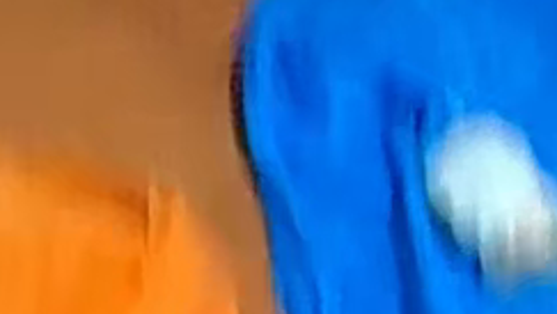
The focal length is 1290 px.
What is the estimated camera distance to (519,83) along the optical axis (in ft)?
4.570

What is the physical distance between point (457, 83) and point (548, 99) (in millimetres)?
100

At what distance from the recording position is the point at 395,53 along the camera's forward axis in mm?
1415

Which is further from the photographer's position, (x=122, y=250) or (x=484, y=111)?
(x=484, y=111)

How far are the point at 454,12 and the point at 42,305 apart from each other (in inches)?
29.50

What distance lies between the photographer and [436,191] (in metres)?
1.235

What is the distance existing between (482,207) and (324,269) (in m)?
0.162

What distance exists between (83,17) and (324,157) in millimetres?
414

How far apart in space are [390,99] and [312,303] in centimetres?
27.0

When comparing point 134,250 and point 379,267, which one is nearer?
point 134,250

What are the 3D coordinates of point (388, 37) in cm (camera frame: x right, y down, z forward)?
(12.3, -13.3, 143.4)

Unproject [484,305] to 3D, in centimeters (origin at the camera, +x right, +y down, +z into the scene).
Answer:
(19.1, 13.8, 119.1)

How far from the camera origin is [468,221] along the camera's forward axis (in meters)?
1.220

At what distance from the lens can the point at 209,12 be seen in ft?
5.004

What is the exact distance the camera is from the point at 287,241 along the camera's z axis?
1.234 meters

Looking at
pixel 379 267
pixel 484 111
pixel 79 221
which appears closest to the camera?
pixel 79 221

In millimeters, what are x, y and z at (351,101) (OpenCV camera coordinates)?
(77, -58, 1349)

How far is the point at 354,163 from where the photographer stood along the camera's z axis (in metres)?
1.290

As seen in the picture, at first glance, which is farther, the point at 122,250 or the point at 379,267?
the point at 379,267

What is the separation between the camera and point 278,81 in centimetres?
136.0

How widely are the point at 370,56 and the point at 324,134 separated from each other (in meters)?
0.135

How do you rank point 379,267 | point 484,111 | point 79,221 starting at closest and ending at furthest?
point 79,221 → point 379,267 → point 484,111

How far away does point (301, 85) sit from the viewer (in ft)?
4.462
